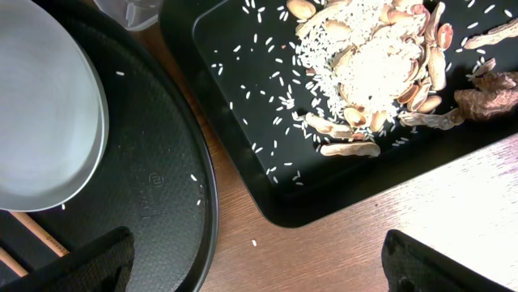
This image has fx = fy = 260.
* **remaining end effector advance to the black rectangular tray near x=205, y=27:** 0.155 meters
* **wrist cam up-down from the gripper's centerline to the black rectangular tray:** 0.070 meters up
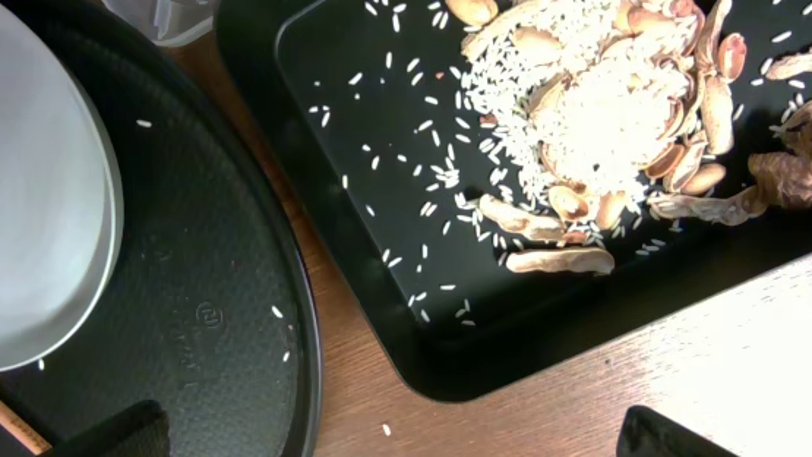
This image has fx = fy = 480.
* **remaining end effector advance to the black rectangular tray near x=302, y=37:** 0.154 meters
* **wrist cam up-down from the gripper's centerline to the black rectangular tray:** 0.071 meters up
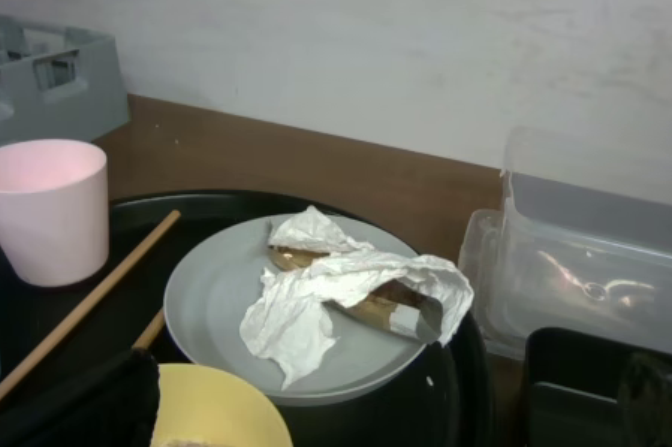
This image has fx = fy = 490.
* **remaining end effector advance to the round tray near x=418, y=423:** 0.128 meters
* **wrist cam up-down from the gripper's centerline to the round tray near x=418, y=423:** 0.163 meters down
